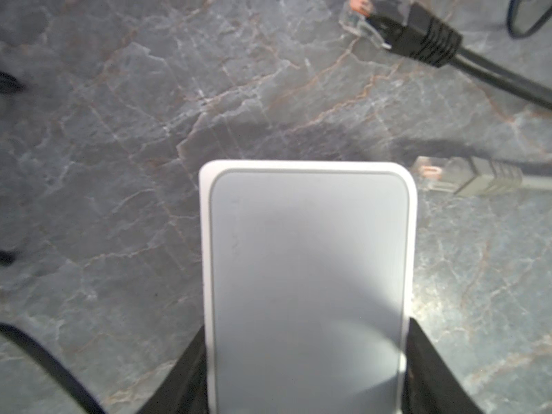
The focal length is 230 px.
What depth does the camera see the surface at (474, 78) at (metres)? about 0.087 metres
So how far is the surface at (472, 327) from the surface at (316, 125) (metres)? about 0.113 metres
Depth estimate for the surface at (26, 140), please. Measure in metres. about 0.099 metres
